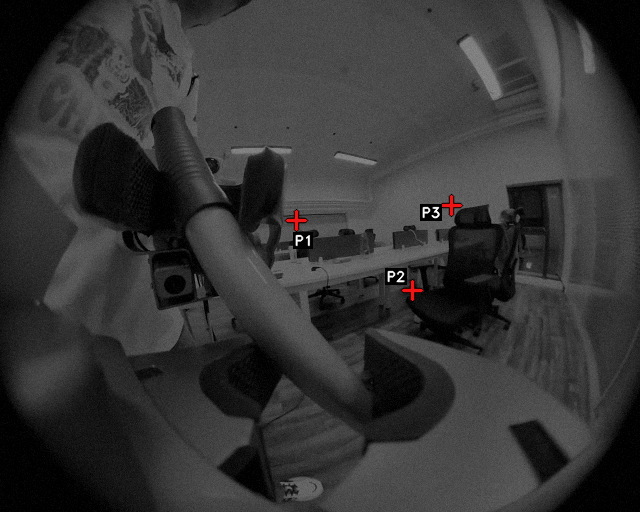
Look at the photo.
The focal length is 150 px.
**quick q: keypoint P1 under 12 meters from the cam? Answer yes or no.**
Yes

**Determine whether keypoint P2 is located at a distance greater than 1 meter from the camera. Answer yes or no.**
Yes

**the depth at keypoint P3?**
The estimated depth of keypoint P3 from the camera is 2.75 meters.

